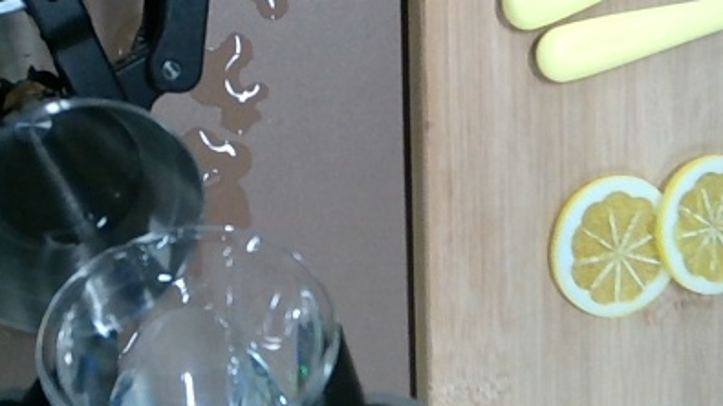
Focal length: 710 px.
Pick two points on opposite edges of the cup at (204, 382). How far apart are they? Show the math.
True span ≈ 5.0 cm
Edge pixels: (41, 382), (326, 382)
Apparent span = 326 - 41 = 285 px
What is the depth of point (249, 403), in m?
0.138
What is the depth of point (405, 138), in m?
0.291
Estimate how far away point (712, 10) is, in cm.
27.9
